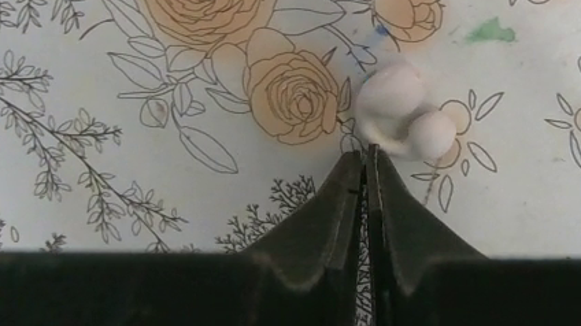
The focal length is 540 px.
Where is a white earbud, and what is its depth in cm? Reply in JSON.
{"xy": [391, 96], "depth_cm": 14.6}
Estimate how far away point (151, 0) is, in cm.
15.2
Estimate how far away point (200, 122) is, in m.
0.156
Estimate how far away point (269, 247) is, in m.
0.083
